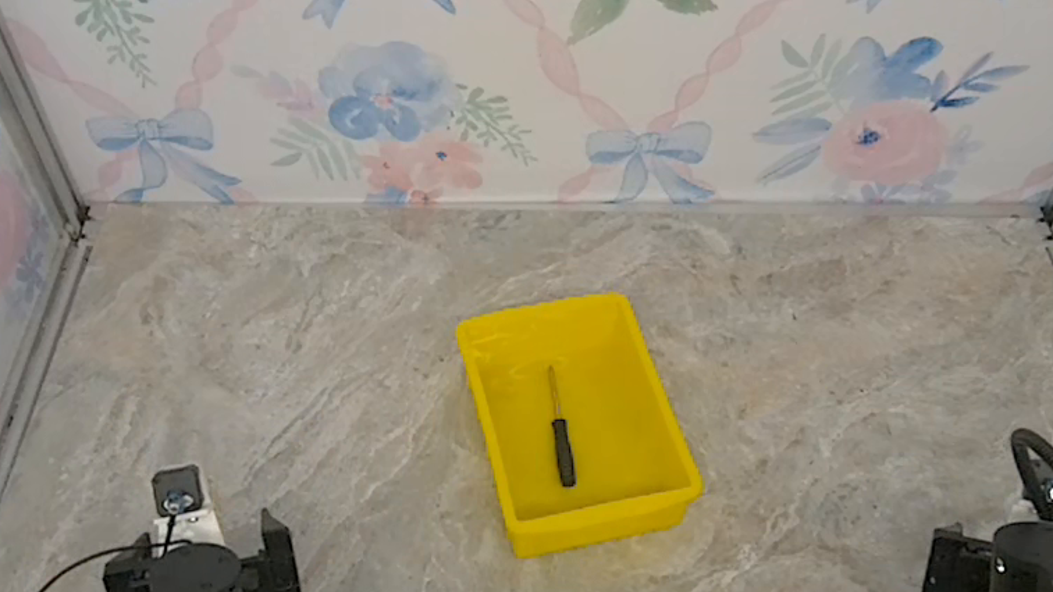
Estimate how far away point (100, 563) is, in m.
0.952
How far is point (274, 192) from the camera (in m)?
1.238
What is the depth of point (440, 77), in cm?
112.1
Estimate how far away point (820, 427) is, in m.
1.041
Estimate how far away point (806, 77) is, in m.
1.124
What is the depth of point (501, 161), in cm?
121.0
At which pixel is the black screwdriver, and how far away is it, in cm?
(561, 424), 102.9 cm
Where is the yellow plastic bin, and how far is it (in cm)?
(637, 470), 98.8 cm
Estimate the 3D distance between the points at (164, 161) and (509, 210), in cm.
40.8
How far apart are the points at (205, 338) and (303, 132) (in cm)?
25.8
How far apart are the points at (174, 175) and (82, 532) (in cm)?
44.9
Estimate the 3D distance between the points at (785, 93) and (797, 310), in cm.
23.9
